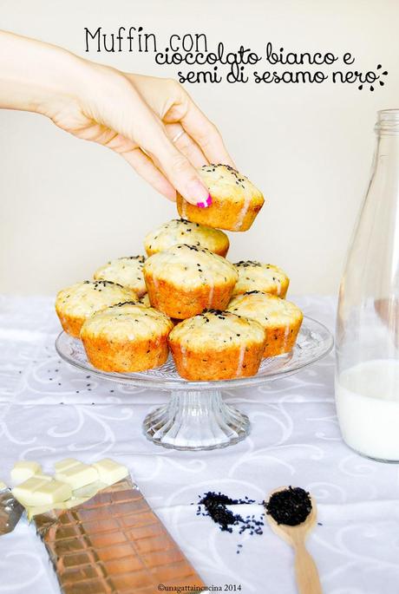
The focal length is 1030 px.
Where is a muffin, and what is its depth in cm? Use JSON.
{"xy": [217, 346], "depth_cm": 74.9}
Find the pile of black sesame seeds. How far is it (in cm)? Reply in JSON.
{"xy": [227, 516], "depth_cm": 67.4}
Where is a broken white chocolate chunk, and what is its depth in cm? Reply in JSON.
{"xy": [42, 491], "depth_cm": 66.8}
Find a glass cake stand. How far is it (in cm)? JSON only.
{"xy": [204, 399], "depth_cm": 79.6}
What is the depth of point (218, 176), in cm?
82.2
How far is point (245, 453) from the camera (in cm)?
76.2
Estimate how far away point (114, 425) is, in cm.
81.5
